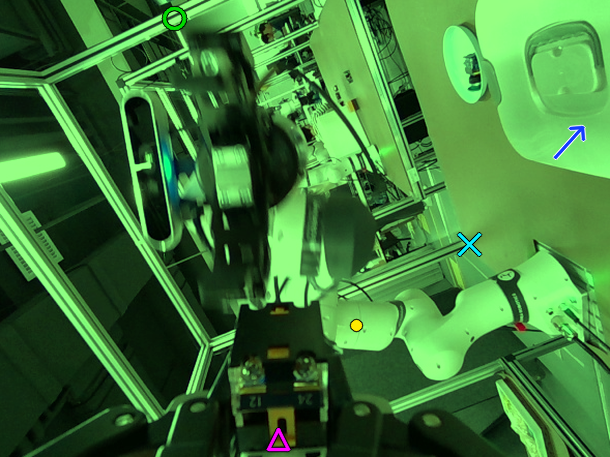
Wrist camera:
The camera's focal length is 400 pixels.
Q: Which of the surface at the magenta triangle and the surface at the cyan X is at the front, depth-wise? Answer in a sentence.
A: Between the surface at the cyan X and the surface at the magenta triangle, the nearer to the camera turns out to be the surface at the magenta triangle.
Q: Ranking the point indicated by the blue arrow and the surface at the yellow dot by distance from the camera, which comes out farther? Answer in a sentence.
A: Of the pair the point indicated by the blue arrow and the surface at the yellow dot, the one farther out is the surface at the yellow dot.
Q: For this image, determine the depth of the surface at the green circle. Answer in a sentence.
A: The z-distance from the camera to the surface at the green circle is 52.1 inches.
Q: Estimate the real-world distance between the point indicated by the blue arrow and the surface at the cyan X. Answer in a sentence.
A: Between the point indicated by the blue arrow and the surface at the cyan X, the distance is 47.4 inches.
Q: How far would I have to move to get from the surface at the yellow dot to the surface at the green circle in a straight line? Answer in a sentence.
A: From the surface at the yellow dot to the surface at the green circle it is 45.1 inches.
